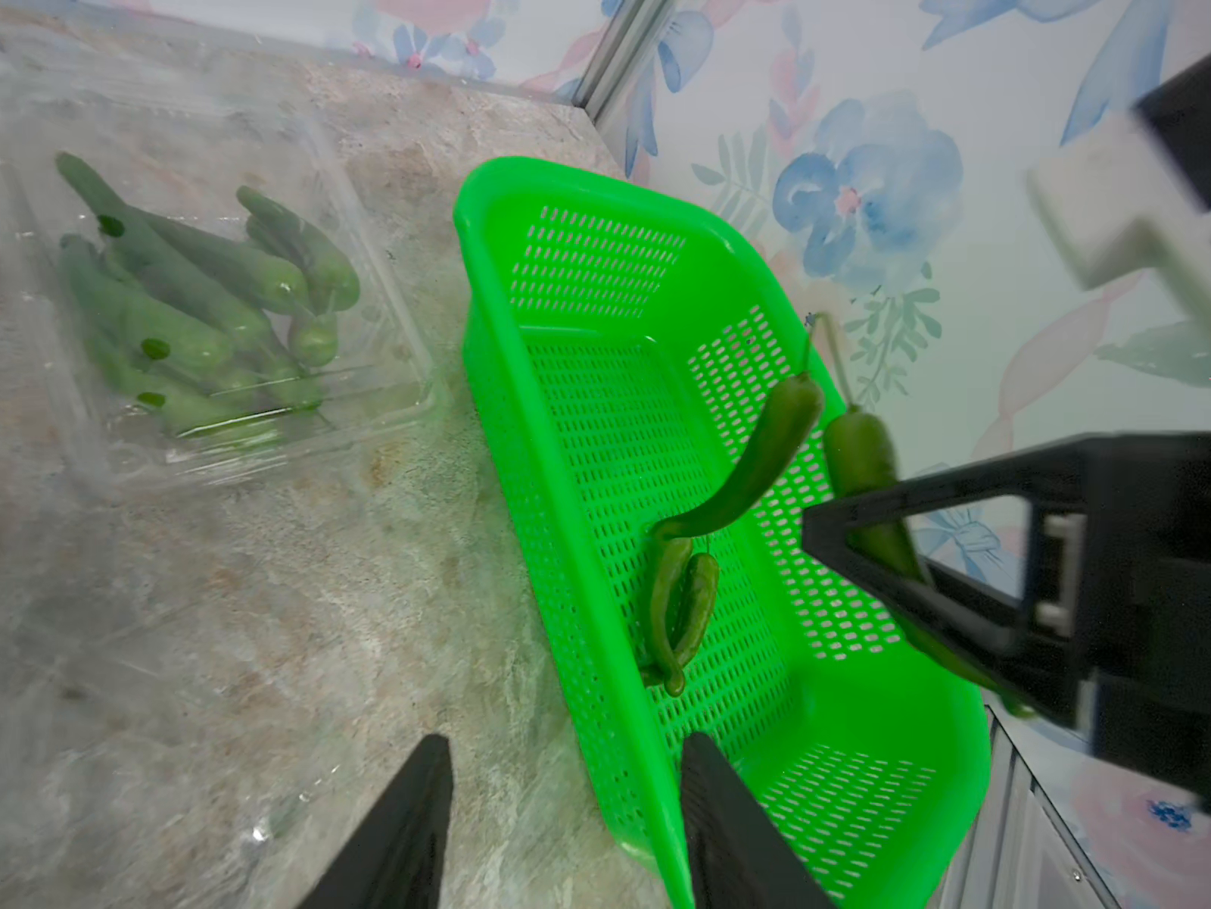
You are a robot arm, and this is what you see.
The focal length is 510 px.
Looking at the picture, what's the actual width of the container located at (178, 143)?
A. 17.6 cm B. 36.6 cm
A
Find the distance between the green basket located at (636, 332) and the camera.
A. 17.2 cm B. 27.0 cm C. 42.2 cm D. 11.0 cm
C
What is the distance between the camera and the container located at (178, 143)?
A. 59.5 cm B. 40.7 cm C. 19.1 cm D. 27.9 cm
D
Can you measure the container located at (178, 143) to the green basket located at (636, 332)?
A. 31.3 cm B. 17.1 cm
A
